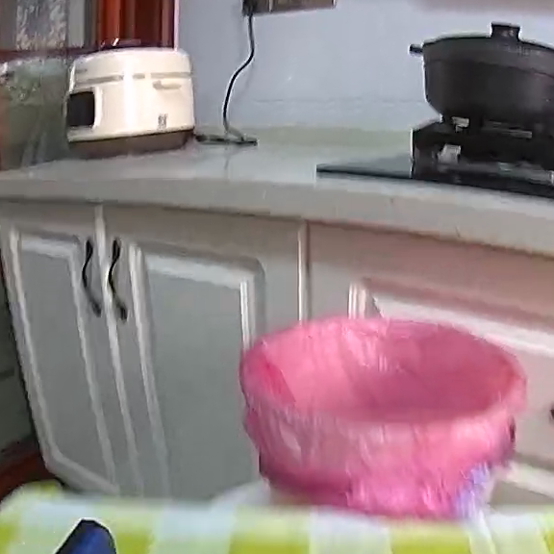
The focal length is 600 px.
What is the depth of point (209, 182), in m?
0.689
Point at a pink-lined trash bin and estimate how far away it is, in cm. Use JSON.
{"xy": [387, 403], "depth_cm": 63.9}
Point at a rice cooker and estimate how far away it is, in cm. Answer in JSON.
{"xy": [131, 94], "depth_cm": 104.4}
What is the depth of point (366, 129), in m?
1.190
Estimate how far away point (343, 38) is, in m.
1.135
